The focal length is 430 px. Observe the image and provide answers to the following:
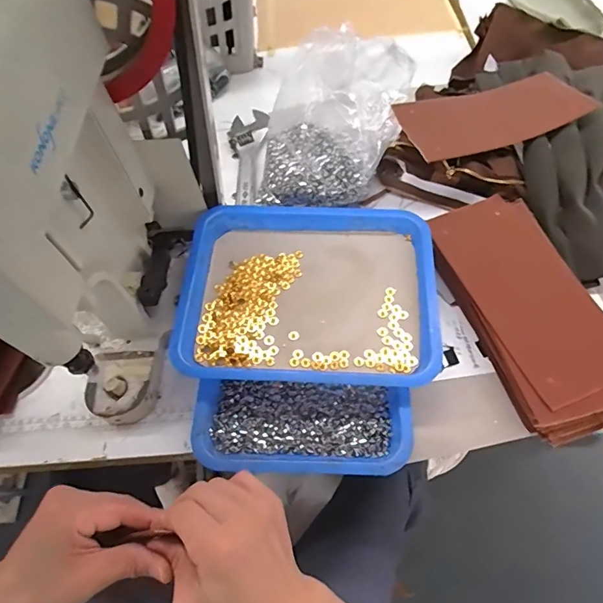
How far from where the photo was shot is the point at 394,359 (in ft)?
1.50

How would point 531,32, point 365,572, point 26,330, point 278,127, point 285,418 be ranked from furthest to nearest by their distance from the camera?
point 531,32 > point 278,127 > point 365,572 > point 285,418 > point 26,330

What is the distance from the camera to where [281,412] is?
46.2cm

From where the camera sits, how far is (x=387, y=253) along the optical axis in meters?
0.52

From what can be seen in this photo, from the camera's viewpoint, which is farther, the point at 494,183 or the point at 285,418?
the point at 494,183

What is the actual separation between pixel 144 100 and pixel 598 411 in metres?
0.56

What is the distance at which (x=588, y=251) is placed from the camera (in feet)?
1.61

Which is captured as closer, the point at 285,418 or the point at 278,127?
the point at 285,418

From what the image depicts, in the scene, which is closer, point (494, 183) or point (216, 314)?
point (216, 314)

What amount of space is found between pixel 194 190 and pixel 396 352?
0.974 ft

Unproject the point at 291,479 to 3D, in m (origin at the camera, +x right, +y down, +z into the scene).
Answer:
(-0.021, 0.377, 0.913)

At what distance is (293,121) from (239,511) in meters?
0.48

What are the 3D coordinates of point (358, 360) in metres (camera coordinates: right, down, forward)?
(0.061, 0.063, 0.458)

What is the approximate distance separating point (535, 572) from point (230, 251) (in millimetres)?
1380

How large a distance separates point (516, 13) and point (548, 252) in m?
0.45

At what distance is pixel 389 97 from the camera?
564 millimetres

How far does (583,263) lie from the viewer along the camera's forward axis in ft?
1.62

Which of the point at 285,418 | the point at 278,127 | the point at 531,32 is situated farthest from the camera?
the point at 531,32

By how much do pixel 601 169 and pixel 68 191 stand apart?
1.968 feet

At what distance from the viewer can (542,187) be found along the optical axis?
535mm

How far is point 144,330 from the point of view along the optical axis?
1.590 feet

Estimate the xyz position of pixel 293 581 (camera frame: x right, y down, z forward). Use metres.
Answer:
(-0.006, 0.195, 0.299)

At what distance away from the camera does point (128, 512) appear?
32.0 cm
